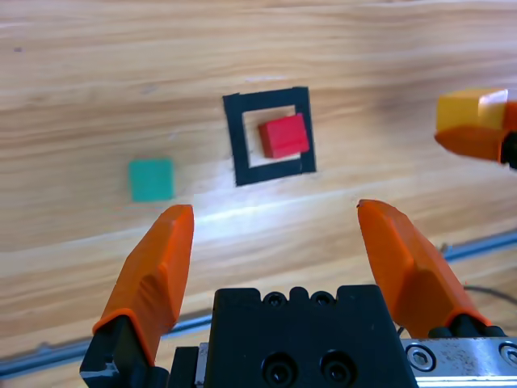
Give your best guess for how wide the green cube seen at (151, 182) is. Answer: 4.0 centimeters
